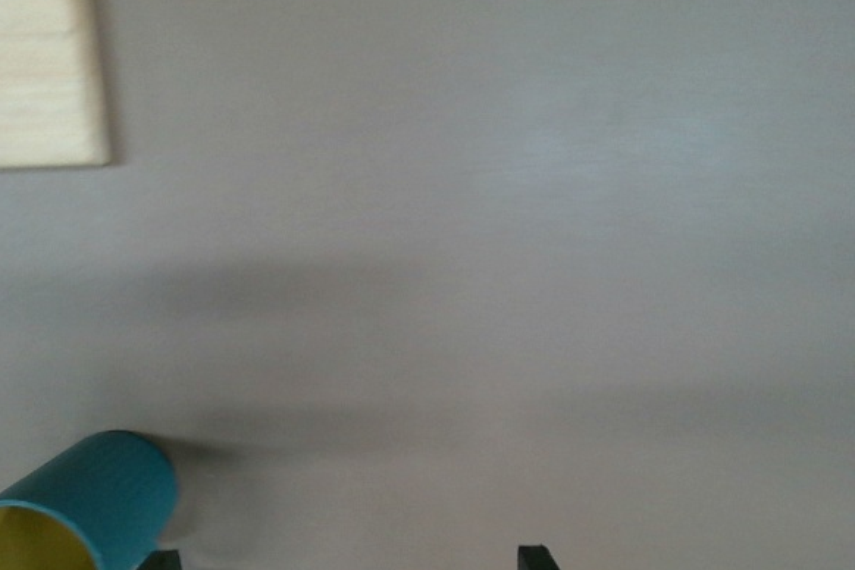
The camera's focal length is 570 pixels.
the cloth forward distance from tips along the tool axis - Not in this picture
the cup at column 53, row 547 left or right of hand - Left
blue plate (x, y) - No blue plate in this image
